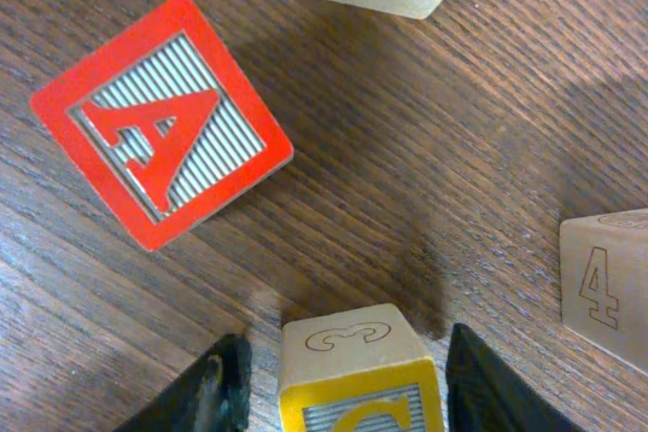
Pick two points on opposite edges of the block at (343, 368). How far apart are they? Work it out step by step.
Actual span ~ 2.9 cm
Endpoints: (281, 368), (433, 368)
Apparent span = 433 - 281 = 152 px
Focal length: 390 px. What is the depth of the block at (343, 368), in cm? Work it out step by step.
Depth = focal length * actual span / apparent span = 390 * 2.9 / 152 = 7.4 cm
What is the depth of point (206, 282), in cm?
9.7
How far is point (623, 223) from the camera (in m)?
0.09
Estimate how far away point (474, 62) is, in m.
0.10
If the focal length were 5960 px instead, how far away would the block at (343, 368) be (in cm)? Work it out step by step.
Depth = focal length * actual span / apparent span = 5960 * 2.9 / 152 = 113.7 cm
